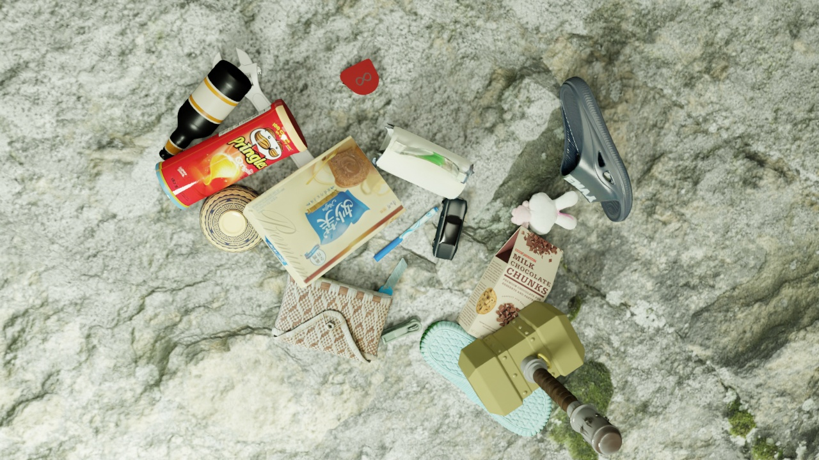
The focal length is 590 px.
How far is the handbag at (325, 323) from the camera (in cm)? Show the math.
Edges: (281, 304), (382, 330)
Real size across the view ≈ 17.9 cm
Apparent size = √((382 - 281)² + (330 - 304)²) = 104 px
Distance from the camera = focal length · real size / apparent size = 590 · 17.9 / 104 = 101.5 cm
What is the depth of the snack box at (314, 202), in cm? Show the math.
Edges: (273, 246), (376, 169)
Real size across the view ≈ 20.4 cm
Apparent size = √((376 - 273)² + (246 - 169)²) = 129 px
Distance from the camera = focal length · real size / apparent size = 590 · 20.4 / 129 = 93.3 cm
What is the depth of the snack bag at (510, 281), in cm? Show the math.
Edges: (540, 236), (478, 337)
Real size across the view ≈ 21.1 cm
Apparent size = √((540 - 478)² + (337 - 236)²) = 119 px
Distance from the camera = focal length · real size / apparent size = 590 · 21.1 / 119 = 104.6 cm
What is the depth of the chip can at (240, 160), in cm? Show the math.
Edges: (163, 190), (297, 123)
Real size across the view ≈ 23.0 cm
Apparent size = √((297 - 163)² + (190 - 123)²) = 150 px
Distance from the camera = focal length · real size / apparent size = 590 · 23.0 / 150 = 90.5 cm
